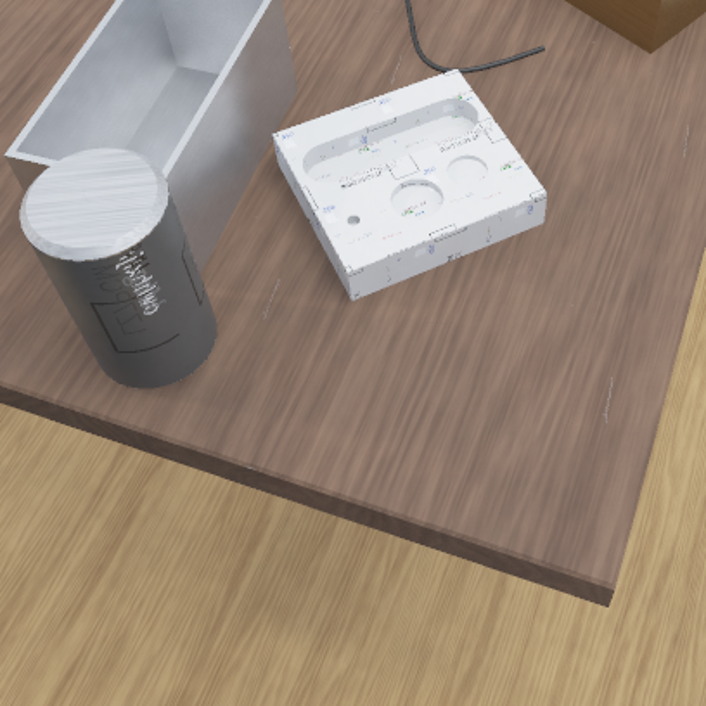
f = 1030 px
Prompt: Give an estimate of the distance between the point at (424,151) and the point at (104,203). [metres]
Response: 0.205

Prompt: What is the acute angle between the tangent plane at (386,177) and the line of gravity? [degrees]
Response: 90

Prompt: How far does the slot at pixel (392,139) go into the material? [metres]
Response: 0.015

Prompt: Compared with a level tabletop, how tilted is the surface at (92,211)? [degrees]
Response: 0

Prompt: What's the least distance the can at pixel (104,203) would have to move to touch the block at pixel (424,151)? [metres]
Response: 0.072

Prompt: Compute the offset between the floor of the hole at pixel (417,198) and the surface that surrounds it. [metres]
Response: 0.006

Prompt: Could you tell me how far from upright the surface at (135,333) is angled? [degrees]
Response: 0

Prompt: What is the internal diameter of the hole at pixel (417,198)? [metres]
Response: 0.030

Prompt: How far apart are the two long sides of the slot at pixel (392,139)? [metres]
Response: 0.031

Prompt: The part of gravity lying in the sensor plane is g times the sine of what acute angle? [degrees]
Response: 32

